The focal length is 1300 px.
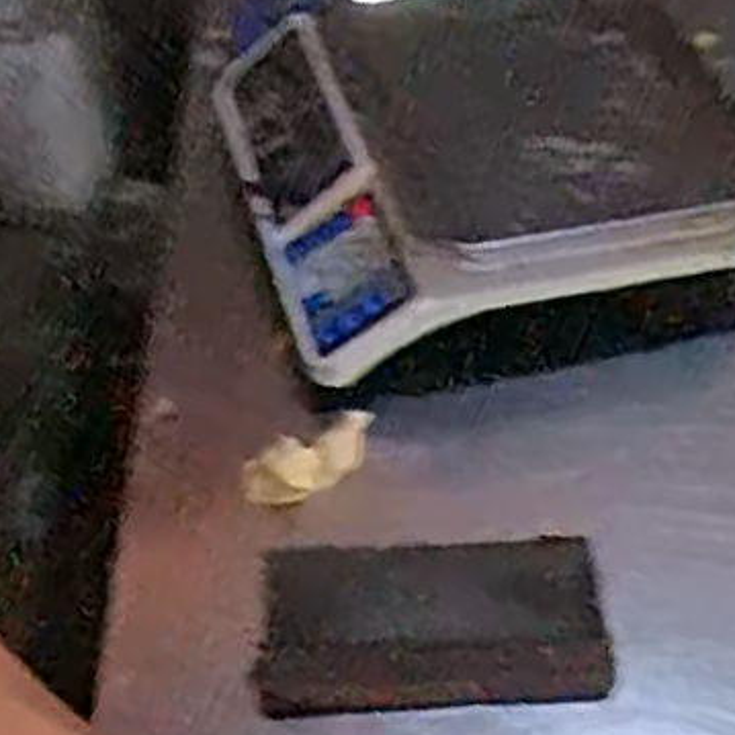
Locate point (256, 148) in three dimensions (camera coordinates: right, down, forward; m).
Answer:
(-0.079, -0.154, 0.952)

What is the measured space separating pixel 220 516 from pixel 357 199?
0.778 feet

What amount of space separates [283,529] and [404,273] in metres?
0.179

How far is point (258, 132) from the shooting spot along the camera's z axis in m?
0.952

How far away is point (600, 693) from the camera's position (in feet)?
2.351

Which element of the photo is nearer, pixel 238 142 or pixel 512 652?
pixel 512 652

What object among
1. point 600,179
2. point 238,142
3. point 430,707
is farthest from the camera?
point 238,142

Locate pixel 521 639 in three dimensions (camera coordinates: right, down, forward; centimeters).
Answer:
(8.9, 15.7, 73.9)

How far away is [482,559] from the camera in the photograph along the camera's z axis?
76.8cm

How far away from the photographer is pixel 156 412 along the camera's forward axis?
2.658ft

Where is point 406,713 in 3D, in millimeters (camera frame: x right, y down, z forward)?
(21, 190, 700)

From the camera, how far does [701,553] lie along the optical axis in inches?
30.78

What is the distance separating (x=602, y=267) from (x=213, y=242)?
10.72 inches

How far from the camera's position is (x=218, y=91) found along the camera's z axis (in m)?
0.981

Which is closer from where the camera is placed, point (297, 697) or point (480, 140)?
point (297, 697)

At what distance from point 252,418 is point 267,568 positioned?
10.2 cm

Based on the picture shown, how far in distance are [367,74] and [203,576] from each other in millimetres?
379

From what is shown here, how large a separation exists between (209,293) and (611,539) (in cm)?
32.4

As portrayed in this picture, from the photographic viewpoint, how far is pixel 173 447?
802 mm

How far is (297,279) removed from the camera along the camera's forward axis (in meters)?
0.876

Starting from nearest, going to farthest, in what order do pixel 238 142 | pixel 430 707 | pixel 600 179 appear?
pixel 430 707, pixel 600 179, pixel 238 142

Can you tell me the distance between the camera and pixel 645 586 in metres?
0.761

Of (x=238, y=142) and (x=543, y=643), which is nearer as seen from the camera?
(x=543, y=643)
